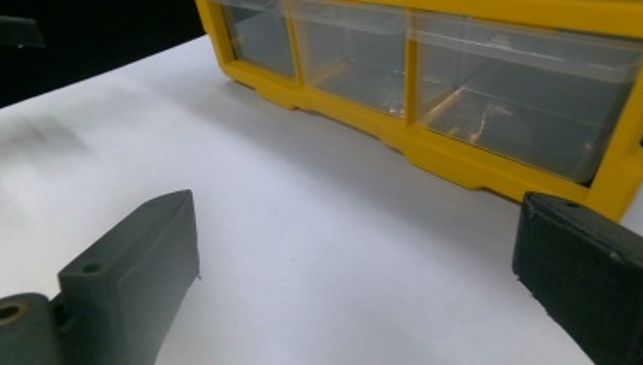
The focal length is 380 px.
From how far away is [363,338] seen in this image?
0.591 feet

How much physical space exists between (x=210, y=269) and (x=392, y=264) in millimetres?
108

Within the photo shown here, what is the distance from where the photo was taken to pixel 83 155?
34.6cm

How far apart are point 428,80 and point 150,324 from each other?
223mm

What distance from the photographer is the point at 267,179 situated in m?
0.285

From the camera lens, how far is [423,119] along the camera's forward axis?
0.869ft

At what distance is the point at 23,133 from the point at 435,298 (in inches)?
17.45

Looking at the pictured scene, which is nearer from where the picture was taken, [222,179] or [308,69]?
[222,179]

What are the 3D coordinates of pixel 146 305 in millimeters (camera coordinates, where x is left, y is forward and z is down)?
(34, 71, 24)

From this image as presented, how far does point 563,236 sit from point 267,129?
0.944 ft

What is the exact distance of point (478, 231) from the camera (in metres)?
0.223

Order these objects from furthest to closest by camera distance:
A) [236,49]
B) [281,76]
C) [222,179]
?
[236,49], [281,76], [222,179]

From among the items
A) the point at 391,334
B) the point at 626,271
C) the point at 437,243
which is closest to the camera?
the point at 626,271

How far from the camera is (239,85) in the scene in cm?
42.8

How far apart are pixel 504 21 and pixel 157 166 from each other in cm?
27.5

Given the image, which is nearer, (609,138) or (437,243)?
(609,138)

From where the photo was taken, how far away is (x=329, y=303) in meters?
0.197

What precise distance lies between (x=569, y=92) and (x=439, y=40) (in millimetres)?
72

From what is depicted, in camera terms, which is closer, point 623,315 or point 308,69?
point 623,315

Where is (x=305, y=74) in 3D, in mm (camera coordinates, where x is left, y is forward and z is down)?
(15, 338, -97)

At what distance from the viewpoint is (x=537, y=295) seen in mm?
89

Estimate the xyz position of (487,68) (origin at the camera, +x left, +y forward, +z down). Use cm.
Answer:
(-9.5, 21.4, -6.6)

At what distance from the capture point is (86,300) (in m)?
0.061
